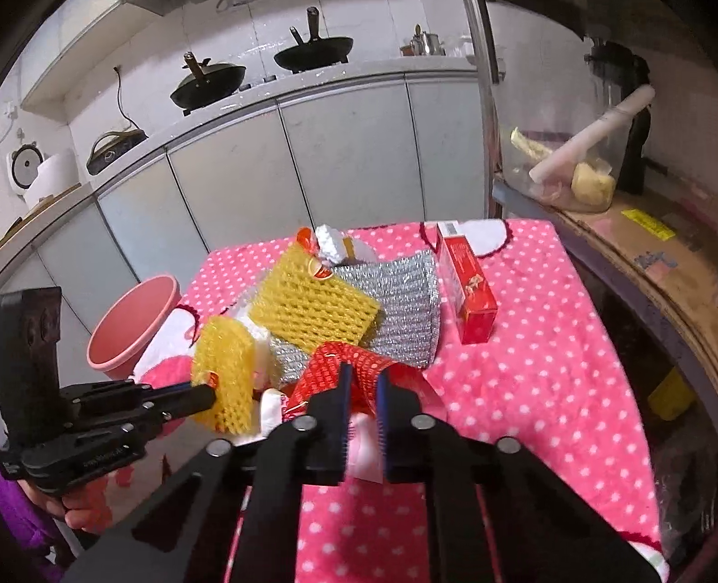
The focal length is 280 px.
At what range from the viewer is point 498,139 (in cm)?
38.7

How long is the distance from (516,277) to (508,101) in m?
0.30

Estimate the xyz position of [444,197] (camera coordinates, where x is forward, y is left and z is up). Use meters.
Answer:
(0.948, -0.309, 0.340)

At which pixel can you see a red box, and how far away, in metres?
(468, 287), 0.211 metres

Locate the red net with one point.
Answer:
(361, 365)

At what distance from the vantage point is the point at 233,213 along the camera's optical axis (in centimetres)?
85.3

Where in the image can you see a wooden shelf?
(658,265)

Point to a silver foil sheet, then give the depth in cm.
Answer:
(407, 310), 19.4 cm

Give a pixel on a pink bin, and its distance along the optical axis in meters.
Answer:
(133, 326), 0.431 meters

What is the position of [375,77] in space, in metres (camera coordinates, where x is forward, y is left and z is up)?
(0.664, -0.048, 0.643)

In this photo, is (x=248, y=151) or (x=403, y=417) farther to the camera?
(x=248, y=151)

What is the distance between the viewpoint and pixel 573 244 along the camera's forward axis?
0.28m

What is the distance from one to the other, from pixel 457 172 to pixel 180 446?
3.404ft

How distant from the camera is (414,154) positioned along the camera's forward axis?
835mm

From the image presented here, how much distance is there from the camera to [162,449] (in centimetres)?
17.7

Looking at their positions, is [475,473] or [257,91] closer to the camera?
[475,473]

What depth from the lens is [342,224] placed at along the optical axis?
952 millimetres

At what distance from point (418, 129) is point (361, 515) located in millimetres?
946

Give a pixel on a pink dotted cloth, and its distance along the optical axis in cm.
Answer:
(535, 360), 18.8 cm

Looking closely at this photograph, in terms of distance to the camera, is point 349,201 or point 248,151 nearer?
point 248,151

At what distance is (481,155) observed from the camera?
861 mm

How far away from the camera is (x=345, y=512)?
0.13 metres

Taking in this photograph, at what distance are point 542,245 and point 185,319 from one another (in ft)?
1.49
